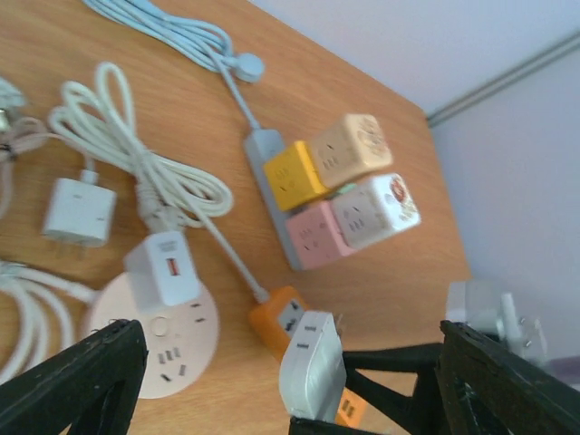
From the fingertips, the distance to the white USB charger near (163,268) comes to 0.165 m.
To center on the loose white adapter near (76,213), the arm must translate left.
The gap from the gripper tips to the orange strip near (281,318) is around 0.259 m.
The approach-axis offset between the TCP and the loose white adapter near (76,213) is 0.163 m.
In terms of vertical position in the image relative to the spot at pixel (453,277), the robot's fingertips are further down.
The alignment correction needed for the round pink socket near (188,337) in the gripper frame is 0.082 m left and 0.140 m down.
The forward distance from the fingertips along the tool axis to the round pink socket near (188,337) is 0.139 m.
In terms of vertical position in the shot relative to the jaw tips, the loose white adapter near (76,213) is further up.
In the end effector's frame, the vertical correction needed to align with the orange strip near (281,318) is 0.169 m down.
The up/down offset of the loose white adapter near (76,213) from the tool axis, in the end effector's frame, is 0.041 m down.
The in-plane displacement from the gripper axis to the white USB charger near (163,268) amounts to 0.086 m left and 0.064 m down.
